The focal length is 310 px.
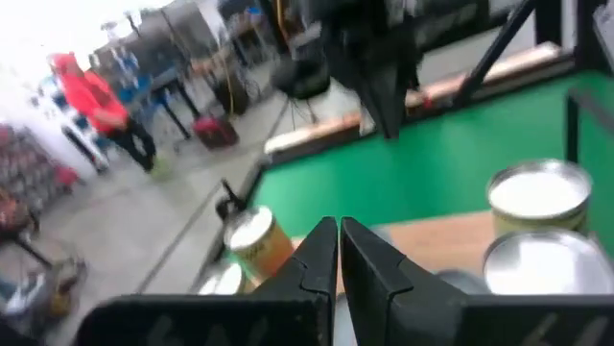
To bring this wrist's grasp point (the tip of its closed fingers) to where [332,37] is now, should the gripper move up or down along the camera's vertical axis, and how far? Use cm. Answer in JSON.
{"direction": "up", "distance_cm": 13.2}

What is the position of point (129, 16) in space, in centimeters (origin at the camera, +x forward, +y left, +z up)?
(485.9, 285.4, 251.1)

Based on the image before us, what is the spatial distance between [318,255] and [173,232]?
3.035 meters

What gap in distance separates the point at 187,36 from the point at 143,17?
668mm

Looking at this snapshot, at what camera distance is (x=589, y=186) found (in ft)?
0.736

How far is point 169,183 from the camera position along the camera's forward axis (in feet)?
12.639

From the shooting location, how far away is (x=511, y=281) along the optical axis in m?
0.201

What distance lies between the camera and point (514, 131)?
0.524 meters

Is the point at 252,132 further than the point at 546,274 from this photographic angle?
Yes

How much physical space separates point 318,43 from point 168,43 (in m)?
4.473

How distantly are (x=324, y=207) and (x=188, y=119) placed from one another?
15.278 feet

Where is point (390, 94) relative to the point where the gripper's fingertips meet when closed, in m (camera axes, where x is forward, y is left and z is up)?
(0.137, -0.055, 0.084)

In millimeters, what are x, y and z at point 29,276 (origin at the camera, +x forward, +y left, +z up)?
(3003, 2738, -979)

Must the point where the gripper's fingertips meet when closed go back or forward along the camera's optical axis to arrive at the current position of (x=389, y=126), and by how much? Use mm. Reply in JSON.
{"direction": "forward", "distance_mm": 140}

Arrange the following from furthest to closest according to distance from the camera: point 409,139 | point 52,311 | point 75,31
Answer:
point 75,31, point 52,311, point 409,139

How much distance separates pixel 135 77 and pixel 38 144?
2.127m

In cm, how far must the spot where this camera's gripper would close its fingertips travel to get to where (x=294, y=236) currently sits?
46.1

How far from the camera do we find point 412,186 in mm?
529

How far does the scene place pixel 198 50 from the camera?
4997 mm

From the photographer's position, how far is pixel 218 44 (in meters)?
5.058

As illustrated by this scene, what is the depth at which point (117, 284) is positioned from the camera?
2.509 meters

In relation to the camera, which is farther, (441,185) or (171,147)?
(171,147)

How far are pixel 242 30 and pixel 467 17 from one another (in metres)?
5.779

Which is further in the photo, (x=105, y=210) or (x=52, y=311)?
(x=105, y=210)

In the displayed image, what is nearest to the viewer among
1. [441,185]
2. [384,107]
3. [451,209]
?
[384,107]

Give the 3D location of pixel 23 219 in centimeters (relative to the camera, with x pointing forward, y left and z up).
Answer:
(318.8, 296.8, -45.3)

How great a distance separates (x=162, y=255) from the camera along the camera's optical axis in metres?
2.565
